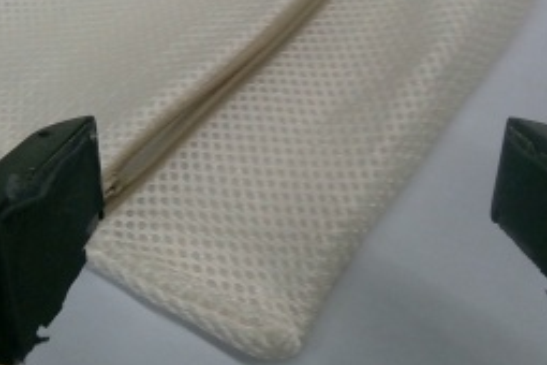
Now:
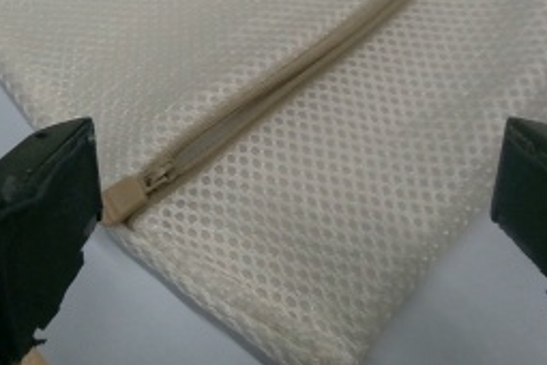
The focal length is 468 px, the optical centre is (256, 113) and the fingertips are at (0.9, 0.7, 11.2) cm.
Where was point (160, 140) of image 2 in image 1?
[105, 157]
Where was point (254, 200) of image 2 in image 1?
[197, 200]
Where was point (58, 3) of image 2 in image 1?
[2, 43]
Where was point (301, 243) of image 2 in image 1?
[243, 233]
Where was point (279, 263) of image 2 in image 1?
[226, 254]
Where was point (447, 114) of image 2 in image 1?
[366, 99]
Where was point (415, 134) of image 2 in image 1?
[339, 120]
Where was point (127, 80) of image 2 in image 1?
[71, 106]
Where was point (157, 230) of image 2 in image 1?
[110, 240]
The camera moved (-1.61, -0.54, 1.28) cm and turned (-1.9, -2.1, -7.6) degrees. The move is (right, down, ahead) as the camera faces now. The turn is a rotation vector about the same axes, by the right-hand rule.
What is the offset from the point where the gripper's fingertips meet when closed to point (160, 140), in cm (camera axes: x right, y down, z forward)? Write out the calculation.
Match in image 1: (105, 157)
Lens distortion: small
Corrected for the turn = (105, 157) rotated by (1.9, 2.1, 7.6) degrees = (121, 122)
Disparity in x = 121 - 160 = -39 px
Pixels from centre = 121 - 256 = -135 px
Depth = (focal length * move right - pixels from centre * move ahead) / disparity = (468 * (-1.61) - (-135) * 1.28) / (-39) = (-753.48 - (-172.8)) / (-39) = -580.68 / (-39) = 14.9 cm
Right of the camera = (x - centre x) * depth / focal length = (160 - 256) * 14.9 / 468 = -3.1 cm
Down from the camera = (y - centre y) * depth / focal length = (140 - 113) * 14.9 / 468 = 0.9 cm
From the fingertips = (right, down, depth) - fingertips = (-3.1, 0.9, 14.9) - (0.9, 0.7, 11.2) = (-4.0, 0.2, 3.7) cm
Between the fingers? no
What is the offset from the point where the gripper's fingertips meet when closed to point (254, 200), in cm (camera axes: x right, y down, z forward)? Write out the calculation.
Match in image 1: (197, 200)
Lens distortion: small
Corrected for the turn = (197, 200) rotated by (1.9, 2.1, 7.6) degrees = (205, 176)
Disparity in x = 205 - 254 = -49 px
Pixels from centre = 205 - 256 = -51 px
Depth = (focal length * move right - pixels from centre * move ahead) / disparity = (468 * (-1.61) - (-51) * 1.28) / (-49) = (-753.48 - (-65.28)) / (-49) = -688.2 / (-49) = 14.0 cm
Right of the camera = (x - centre x) * depth / focal length = (254 - 256) * 14.0 / 468 = -0.1 cm
Down from the camera = (y - centre y) * depth / focal length = (200 - 113) * 14.0 / 468 = 2.6 cm
From the fingertips = (right, down, depth) - fingertips = (-0.1, 2.6, 14.0) - (0.9, 0.7, 11.2) = (-1.0, 1.9, 2.8) cm
Between the fingers? no
